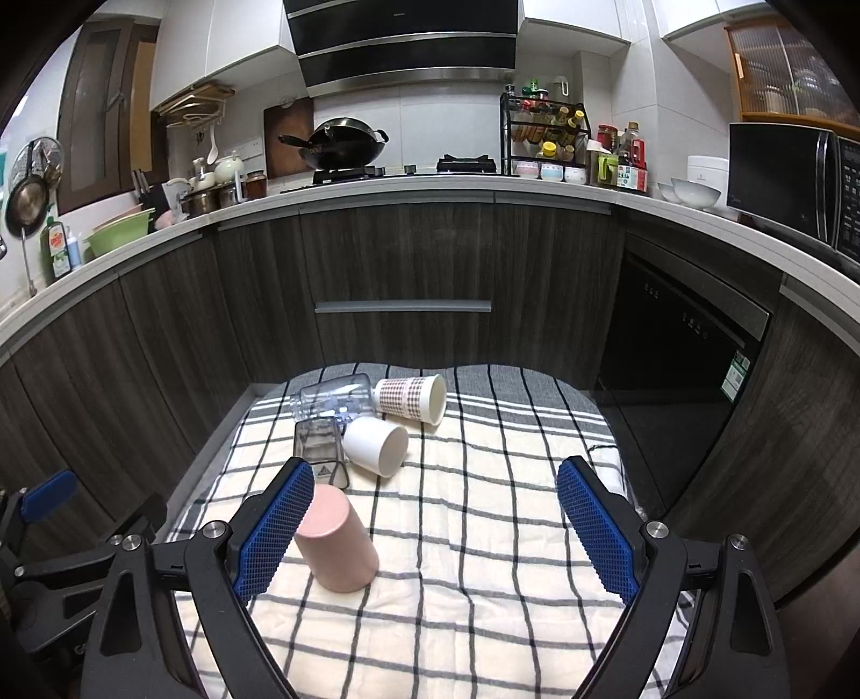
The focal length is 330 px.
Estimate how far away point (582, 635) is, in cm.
21.8
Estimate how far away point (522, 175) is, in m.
1.052
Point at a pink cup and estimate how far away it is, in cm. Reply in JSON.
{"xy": [332, 540], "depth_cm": 23.6}
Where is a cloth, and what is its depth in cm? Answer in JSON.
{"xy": [488, 598], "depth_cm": 27.0}
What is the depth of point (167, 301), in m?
0.772
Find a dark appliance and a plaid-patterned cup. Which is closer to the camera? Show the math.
Dark appliance: at (685, 338), depth ~ 57.4 cm
Plaid-patterned cup: at (419, 399), depth ~ 46.1 cm
Comparison: 46.1 < 57.4
Closer: plaid-patterned cup
